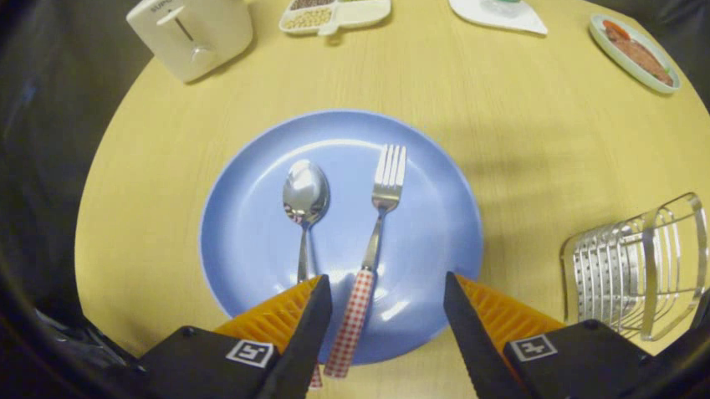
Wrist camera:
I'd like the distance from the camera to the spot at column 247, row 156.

21.7 cm

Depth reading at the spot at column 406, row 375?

16.3 cm

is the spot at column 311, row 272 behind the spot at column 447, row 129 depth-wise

no

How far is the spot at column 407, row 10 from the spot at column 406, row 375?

50.3 cm

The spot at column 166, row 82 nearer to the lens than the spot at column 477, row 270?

no

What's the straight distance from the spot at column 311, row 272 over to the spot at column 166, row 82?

40.5 cm

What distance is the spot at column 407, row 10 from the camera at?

31.3 cm

